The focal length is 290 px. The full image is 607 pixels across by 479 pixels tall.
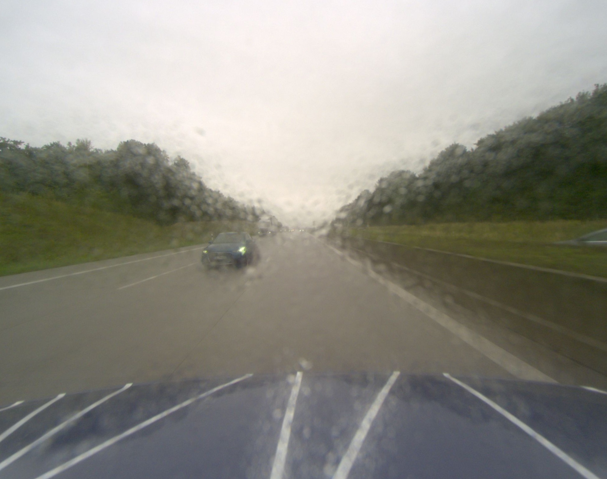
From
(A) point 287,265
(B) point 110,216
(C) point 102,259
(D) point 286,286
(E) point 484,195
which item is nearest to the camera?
(D) point 286,286

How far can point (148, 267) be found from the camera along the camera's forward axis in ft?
43.7

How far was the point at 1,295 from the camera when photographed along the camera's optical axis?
320 inches

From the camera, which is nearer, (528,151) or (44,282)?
(44,282)

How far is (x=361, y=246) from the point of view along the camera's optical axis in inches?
558

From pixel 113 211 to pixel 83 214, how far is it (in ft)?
31.4

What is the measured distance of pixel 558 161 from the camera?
168ft

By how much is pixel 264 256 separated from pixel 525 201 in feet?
178

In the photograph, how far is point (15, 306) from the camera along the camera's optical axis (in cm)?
689

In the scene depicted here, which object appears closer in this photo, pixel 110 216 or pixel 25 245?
pixel 25 245

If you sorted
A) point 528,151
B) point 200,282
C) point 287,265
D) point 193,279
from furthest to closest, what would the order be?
point 528,151 → point 287,265 → point 193,279 → point 200,282

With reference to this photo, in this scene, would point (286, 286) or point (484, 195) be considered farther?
point (484, 195)

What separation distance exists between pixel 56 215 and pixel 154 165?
39.5m

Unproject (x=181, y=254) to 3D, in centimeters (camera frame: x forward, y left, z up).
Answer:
(1994, 861, -102)

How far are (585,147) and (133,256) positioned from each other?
192 ft

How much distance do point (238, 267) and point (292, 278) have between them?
153 inches

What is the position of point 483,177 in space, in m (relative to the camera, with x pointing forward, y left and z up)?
(73.59, -46.21, 16.10)

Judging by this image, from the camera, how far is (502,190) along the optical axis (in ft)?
197

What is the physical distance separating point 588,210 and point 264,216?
5082 cm

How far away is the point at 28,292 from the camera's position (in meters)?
8.43

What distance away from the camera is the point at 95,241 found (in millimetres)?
23576

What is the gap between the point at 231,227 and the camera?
7738 cm

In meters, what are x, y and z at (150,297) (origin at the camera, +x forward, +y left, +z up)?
(7.38, 3.97, -1.48)
